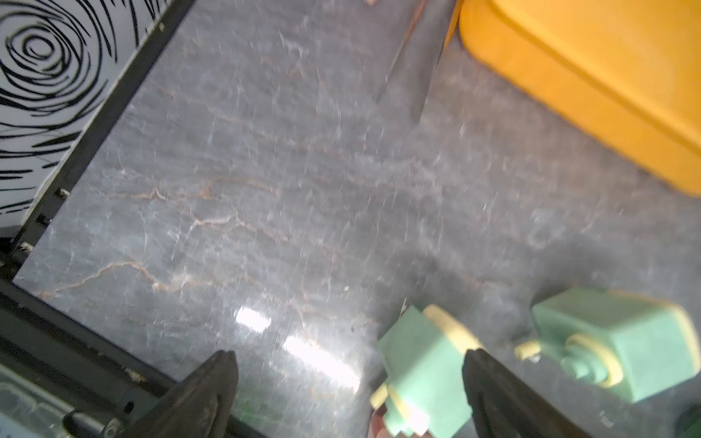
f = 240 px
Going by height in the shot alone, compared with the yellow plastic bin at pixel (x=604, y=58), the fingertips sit lower.
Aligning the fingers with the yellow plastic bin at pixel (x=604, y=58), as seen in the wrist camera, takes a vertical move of 0.109 meters up.
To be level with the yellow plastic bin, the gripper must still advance 0.163 meters.
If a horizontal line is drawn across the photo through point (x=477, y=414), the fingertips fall above it.
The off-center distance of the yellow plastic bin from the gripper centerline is 0.202 meters right.
